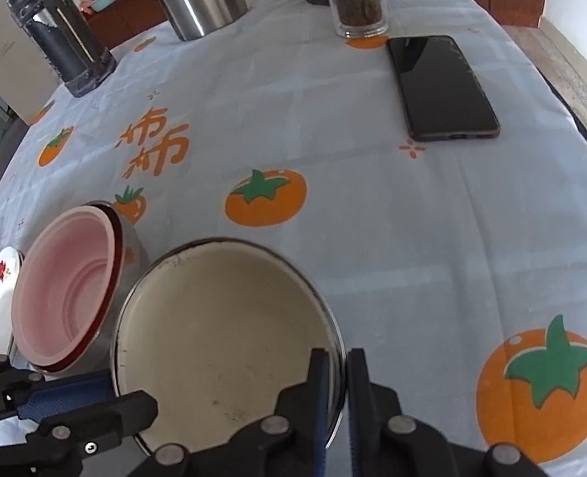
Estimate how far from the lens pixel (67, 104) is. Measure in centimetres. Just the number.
57.7
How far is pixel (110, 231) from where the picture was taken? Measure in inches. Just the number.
7.9
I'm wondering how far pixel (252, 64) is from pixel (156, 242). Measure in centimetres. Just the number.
24.1
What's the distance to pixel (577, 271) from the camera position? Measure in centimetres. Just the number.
15.6
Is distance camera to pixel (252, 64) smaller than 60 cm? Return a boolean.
true
